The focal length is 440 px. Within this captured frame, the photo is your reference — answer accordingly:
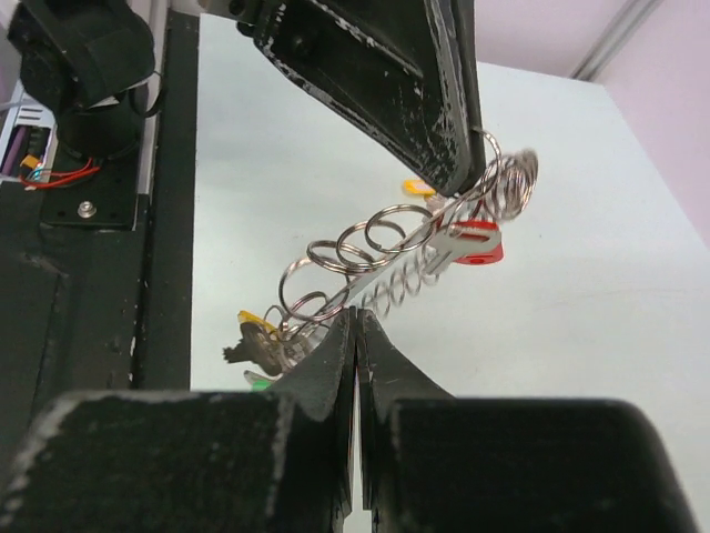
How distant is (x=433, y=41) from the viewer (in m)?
0.129

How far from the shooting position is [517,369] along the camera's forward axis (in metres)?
0.432

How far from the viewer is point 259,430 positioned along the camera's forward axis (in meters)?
0.033

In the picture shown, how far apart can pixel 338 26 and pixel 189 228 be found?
0.312m

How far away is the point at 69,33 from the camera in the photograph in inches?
11.66

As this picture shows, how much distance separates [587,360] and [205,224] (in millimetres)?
419

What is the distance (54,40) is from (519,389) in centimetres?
47.2

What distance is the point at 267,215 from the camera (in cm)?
43.8

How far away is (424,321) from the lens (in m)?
0.429

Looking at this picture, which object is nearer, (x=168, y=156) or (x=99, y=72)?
(x=99, y=72)

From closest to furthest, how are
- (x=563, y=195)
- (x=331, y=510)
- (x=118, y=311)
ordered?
(x=331, y=510) → (x=118, y=311) → (x=563, y=195)

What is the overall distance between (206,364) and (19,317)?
0.140 meters

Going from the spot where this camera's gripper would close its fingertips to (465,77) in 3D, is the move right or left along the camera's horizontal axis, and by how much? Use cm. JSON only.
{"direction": "right", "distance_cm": 3.4}

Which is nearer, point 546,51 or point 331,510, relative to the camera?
point 331,510

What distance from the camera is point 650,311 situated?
0.528 metres

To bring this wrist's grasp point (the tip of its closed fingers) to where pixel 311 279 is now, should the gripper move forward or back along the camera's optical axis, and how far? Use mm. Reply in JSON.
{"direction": "forward", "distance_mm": 265}

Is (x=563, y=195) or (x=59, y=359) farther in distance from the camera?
(x=563, y=195)

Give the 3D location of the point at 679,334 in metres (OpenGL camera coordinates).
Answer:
(0.388, -0.080, -0.521)

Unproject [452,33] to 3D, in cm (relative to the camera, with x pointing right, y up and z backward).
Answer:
(2.8, 7.1, -13.0)

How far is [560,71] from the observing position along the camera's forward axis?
2.654 feet

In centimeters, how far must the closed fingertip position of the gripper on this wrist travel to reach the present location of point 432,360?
27.8

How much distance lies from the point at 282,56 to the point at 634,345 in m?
0.510

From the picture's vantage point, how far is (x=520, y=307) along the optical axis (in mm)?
475

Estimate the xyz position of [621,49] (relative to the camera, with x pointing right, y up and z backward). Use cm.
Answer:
(45.9, 38.4, -75.1)

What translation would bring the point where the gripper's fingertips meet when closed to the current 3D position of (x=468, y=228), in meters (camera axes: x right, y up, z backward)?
(0.039, 0.031, -0.003)

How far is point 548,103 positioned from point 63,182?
2.229ft

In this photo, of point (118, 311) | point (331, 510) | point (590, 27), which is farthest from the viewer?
point (590, 27)
